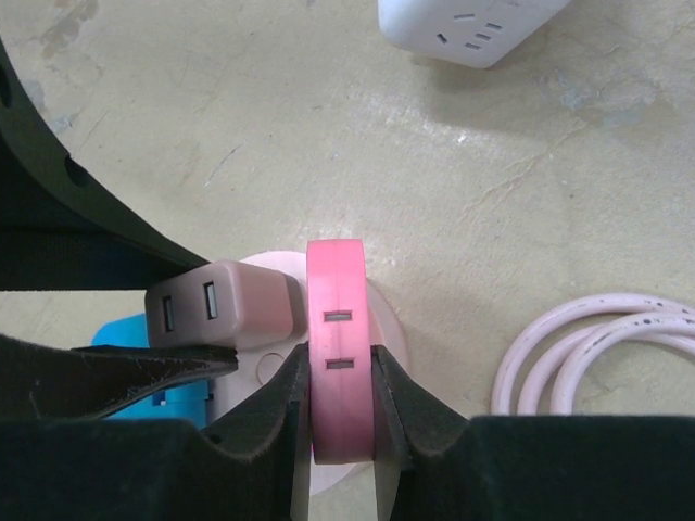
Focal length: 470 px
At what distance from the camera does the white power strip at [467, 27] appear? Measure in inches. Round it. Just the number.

7

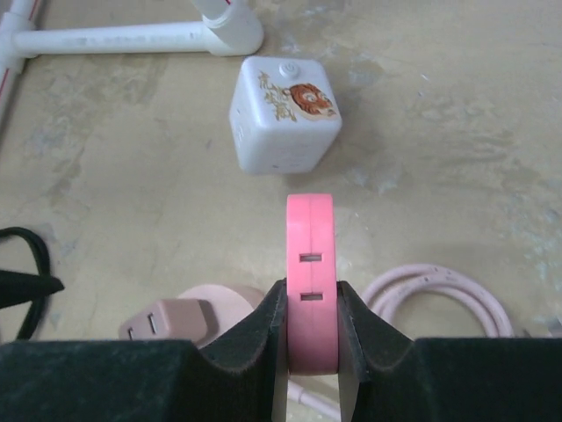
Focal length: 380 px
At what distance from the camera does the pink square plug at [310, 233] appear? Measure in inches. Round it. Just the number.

5

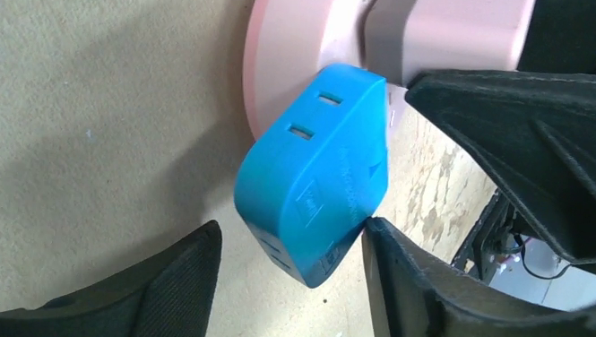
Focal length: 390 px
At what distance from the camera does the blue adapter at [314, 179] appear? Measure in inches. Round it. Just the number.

4

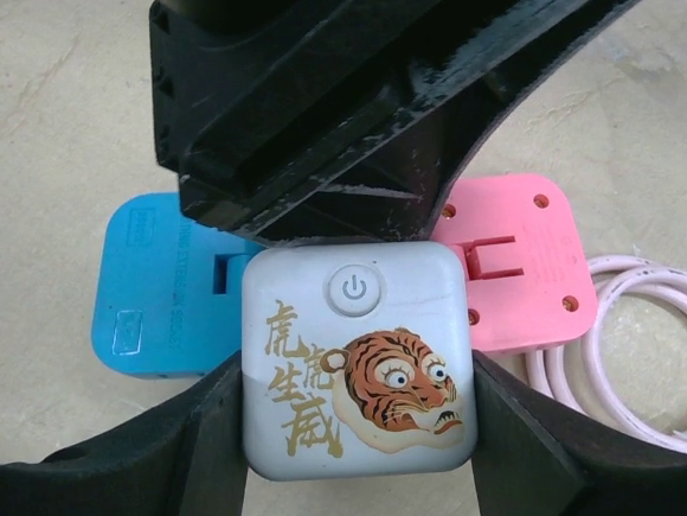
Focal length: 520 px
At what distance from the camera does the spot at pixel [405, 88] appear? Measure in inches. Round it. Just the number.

3

